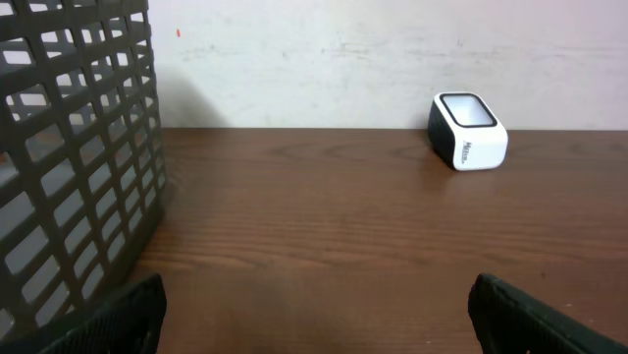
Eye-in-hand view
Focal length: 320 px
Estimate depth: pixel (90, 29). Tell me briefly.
221 mm or so.
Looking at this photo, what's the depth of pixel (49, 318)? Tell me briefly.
Around 191 mm.
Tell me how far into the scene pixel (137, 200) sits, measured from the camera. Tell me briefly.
About 309 mm from the camera.
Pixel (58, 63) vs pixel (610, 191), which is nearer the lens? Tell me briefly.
Going with pixel (58, 63).
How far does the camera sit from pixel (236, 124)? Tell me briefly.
Pixel (236, 124) sits about 617 mm away.
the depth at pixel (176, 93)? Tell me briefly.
About 584 mm.
